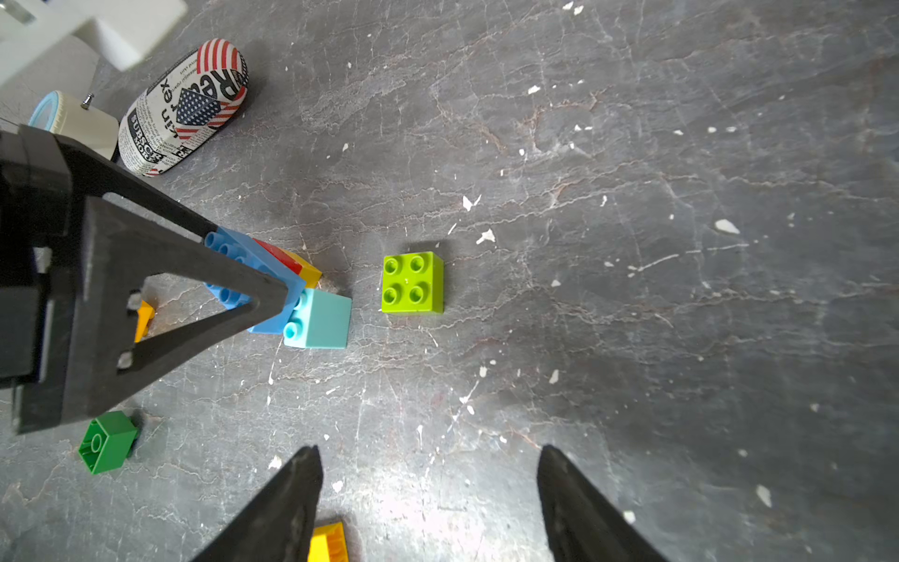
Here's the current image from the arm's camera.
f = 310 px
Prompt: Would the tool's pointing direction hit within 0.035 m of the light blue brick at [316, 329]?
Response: no

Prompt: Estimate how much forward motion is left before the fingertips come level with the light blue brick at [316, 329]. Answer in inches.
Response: 3.5 in

